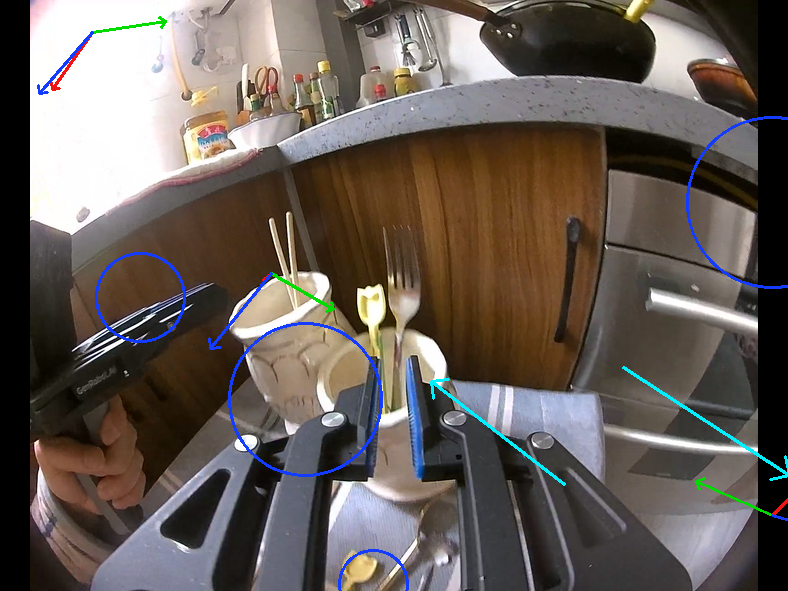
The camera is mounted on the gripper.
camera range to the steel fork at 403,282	194mm
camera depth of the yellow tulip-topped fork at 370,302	192mm
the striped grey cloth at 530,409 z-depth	238mm
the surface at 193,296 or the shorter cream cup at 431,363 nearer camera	The surface at 193,296
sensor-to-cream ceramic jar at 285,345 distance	173mm
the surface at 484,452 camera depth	63mm
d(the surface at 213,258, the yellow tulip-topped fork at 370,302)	330mm
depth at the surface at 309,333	181mm
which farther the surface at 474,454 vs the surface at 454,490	The surface at 454,490
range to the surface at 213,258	375mm
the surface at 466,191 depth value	292mm
